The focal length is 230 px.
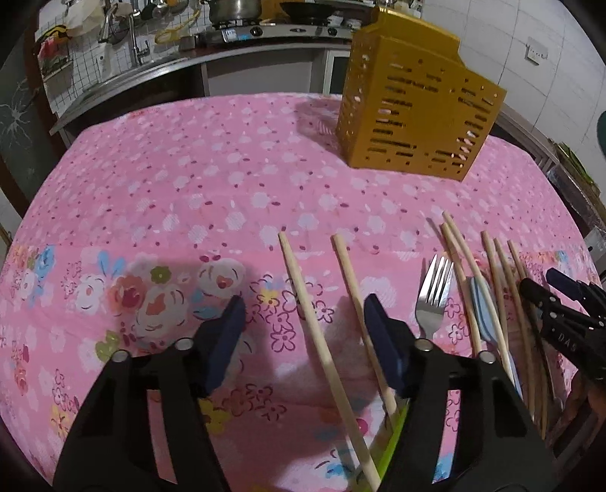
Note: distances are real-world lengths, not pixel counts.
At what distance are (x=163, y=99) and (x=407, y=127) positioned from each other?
3.035 ft

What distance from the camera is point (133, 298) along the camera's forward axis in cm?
12.1

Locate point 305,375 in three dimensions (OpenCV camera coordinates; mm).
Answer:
(1, 71, 110)

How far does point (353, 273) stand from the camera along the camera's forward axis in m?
0.15

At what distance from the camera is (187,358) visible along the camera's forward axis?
0.06 m

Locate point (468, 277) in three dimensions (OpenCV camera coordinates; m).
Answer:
(0.131, 0.028, 0.150)

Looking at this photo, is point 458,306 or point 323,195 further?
point 323,195

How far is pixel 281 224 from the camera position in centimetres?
16.5

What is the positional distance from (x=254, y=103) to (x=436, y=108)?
23.8 centimetres

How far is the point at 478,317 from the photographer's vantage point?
12.6 centimetres

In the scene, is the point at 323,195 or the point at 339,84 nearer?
the point at 323,195

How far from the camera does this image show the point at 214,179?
0.613ft

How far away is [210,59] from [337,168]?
2.600 ft

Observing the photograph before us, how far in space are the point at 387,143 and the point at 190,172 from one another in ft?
0.60

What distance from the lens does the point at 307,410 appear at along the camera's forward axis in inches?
3.88

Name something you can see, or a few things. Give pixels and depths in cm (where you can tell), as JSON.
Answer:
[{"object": "sink", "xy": [127, 75]}, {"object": "pink floral tablecloth", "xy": [212, 181], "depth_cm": 18.5}, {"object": "pot", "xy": [235, 14]}, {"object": "yellow slotted utensil holder", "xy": [412, 110], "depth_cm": 16.2}]

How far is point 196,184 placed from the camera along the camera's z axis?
0.18 meters

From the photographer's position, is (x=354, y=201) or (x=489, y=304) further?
(x=354, y=201)
